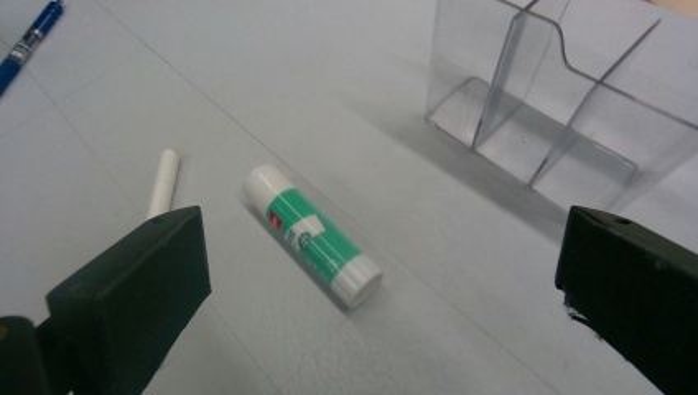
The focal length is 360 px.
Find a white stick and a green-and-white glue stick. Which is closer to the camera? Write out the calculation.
White stick: at (165, 180), depth ~ 23.6 cm
Green-and-white glue stick: at (349, 274), depth ~ 17.7 cm
Depths: 17.7 < 23.6
Closer: green-and-white glue stick
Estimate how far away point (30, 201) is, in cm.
25.3
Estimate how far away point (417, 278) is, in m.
0.197
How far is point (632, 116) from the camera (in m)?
0.149
